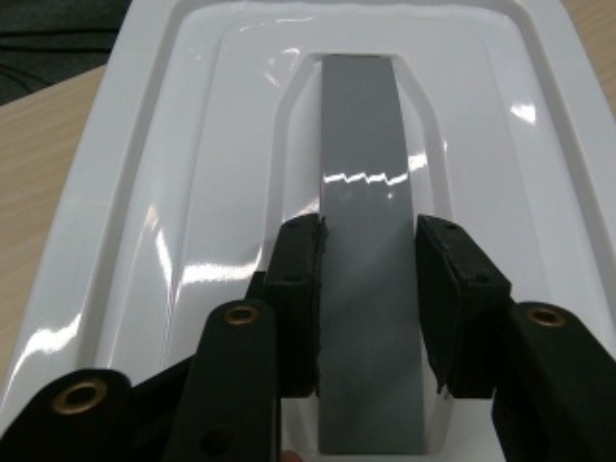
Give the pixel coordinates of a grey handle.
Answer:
[366, 174]

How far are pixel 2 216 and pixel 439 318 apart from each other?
29.5cm

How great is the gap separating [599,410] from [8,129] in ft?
1.217

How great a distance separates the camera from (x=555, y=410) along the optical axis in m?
0.051

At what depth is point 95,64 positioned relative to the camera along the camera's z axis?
1.250 m

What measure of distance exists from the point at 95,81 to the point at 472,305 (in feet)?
1.119

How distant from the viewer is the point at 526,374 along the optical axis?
2.38 inches

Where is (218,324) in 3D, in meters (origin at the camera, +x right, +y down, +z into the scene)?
(-0.015, 0.015, 0.070)

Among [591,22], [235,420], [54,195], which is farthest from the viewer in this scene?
[591,22]

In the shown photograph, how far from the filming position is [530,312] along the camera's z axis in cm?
6.9

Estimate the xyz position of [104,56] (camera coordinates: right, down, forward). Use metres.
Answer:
(-0.597, -0.514, 1.264)

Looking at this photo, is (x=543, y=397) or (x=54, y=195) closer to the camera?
(x=543, y=397)

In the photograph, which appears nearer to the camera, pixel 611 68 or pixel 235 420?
pixel 235 420

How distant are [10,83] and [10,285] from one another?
49.15 inches

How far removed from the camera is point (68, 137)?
0.304m

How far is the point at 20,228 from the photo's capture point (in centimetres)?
27.3

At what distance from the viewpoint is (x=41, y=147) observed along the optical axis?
0.300 m

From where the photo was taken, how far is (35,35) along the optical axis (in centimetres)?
130.2
